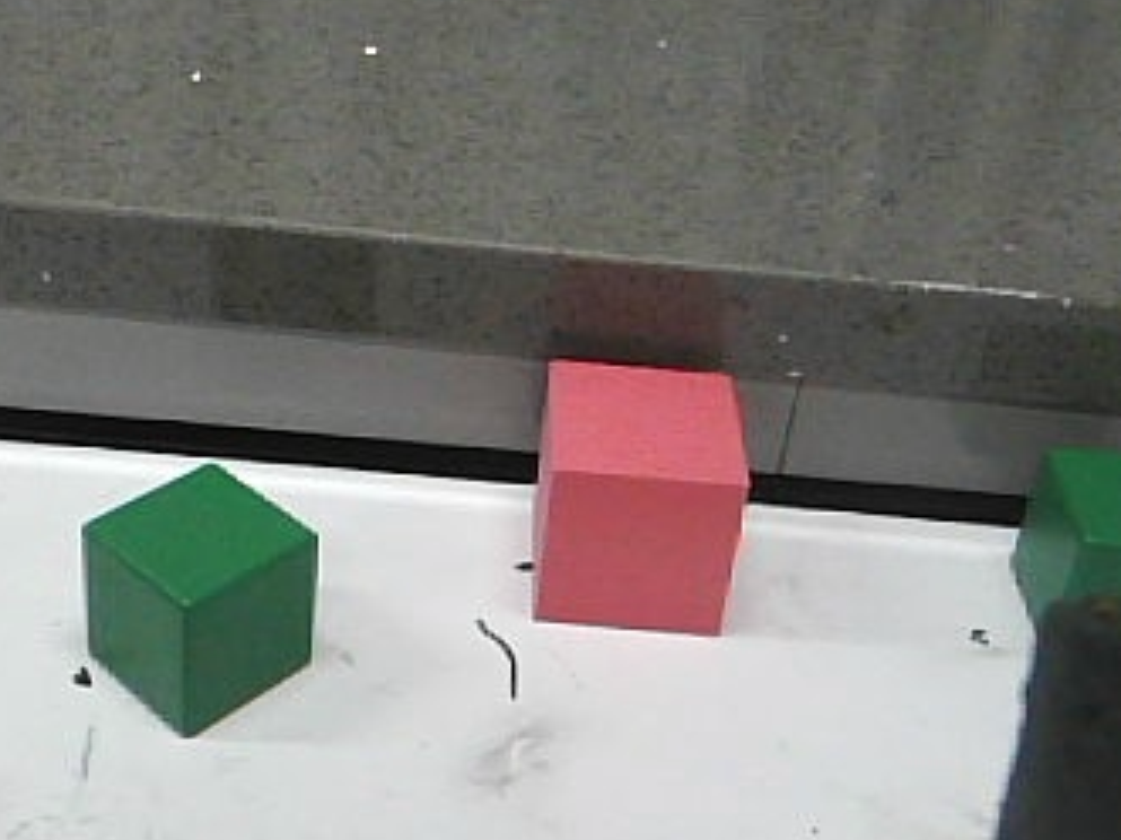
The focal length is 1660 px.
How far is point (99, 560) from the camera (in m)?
0.465
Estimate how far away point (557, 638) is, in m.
0.513
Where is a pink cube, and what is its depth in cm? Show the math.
Position in the image: (645, 482)
Opposite edges: (630, 624), (653, 371)
Apparent size = sqrt((653 - 630)^2 + (624 - 371)^2) = 254 px
True size ≈ 8.0 cm
Distance from the camera = focal length * true size / apparent size = 1660 * 8.0 / 254 = 52.3 cm
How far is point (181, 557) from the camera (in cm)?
45.9
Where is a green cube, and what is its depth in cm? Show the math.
Position in the image: (201, 574)
Opposite edges: (97, 656), (302, 529)
Apparent size = sqrt((302 - 97)^2 + (656 - 529)^2) = 241 px
True size ≈ 7.1 cm
Distance from the camera = focal length * true size / apparent size = 1660 * 7.1 / 241 = 48.9 cm
